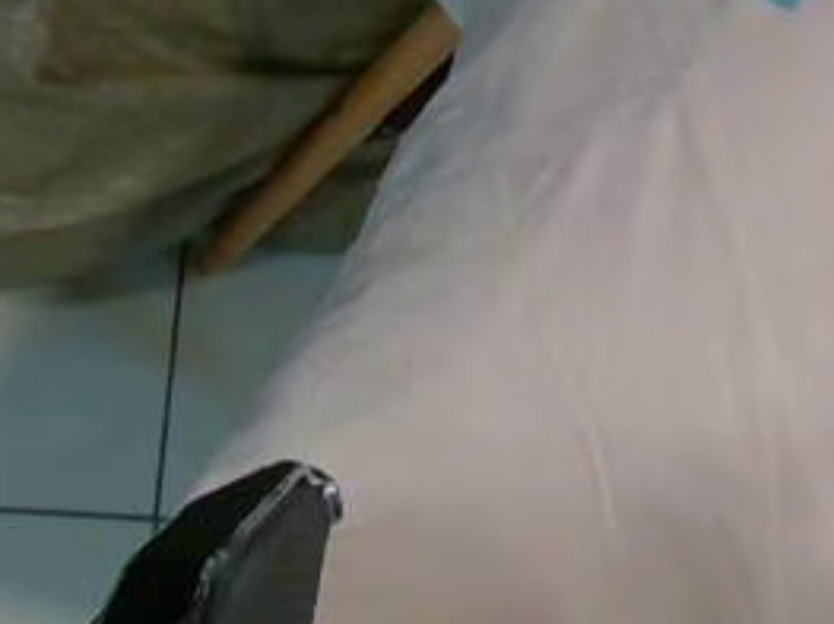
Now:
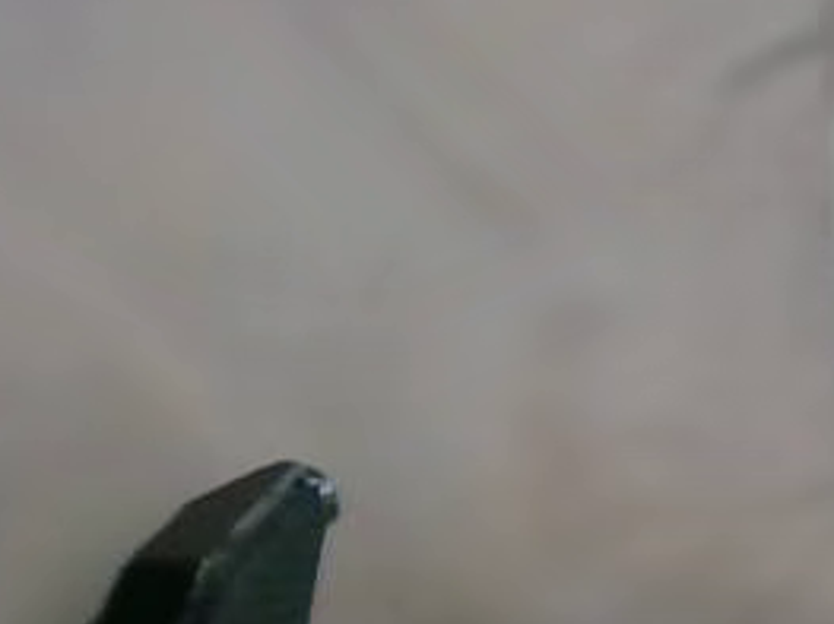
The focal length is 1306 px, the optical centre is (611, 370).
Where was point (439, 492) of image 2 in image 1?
out of view
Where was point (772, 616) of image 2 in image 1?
out of view
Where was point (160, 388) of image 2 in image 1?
[831, 507]
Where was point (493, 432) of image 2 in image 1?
out of view
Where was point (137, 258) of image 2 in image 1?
out of view
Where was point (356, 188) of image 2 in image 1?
out of view
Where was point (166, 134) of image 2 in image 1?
out of view
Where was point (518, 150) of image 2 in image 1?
out of view
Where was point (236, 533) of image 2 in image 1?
on the gripper
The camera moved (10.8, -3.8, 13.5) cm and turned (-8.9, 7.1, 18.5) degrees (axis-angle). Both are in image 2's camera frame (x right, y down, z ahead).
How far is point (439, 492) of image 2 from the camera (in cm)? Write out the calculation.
In image 1: out of view, so can't triangulate
Depth by eye ≈ 28.6 cm
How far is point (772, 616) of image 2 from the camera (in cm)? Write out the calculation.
In image 1: out of view, so can't triangulate
Depth by eye ≈ 34.9 cm
